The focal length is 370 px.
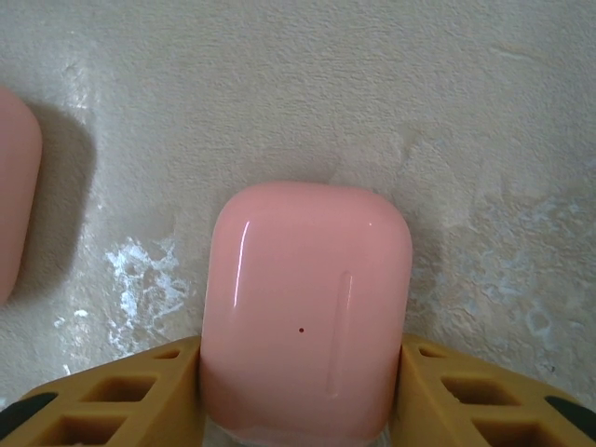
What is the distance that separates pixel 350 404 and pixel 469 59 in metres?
0.09

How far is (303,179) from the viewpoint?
95 millimetres

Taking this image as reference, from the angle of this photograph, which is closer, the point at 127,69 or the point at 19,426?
the point at 19,426

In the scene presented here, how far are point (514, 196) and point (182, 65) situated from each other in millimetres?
92

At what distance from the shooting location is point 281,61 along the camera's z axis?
9.4cm

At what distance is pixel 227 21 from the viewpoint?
9.4 centimetres

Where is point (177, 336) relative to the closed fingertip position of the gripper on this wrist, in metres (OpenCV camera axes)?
(-0.032, -0.003, 0.004)

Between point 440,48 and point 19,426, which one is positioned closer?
point 19,426

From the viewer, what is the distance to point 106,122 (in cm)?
9.6

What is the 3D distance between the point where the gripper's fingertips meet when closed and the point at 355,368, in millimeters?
23

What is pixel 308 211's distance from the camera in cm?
7.6

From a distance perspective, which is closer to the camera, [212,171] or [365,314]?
[365,314]

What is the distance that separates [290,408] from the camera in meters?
0.08

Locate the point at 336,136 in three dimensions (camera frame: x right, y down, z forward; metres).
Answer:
(0.010, -0.022, 0.094)

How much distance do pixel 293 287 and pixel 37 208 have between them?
0.07m

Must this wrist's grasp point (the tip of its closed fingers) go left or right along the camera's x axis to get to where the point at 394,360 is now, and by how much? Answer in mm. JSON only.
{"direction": "right", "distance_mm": 21}

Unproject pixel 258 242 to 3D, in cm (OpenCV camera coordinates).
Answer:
(-0.8, 0.4, 7.6)

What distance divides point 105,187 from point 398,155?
7.7 cm

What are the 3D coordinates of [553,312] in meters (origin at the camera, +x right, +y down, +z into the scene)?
(0.066, 0.023, 0.093)

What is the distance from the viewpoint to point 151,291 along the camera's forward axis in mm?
97

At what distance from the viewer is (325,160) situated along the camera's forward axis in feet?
0.31

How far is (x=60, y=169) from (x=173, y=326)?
0.169ft

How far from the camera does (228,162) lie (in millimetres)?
95
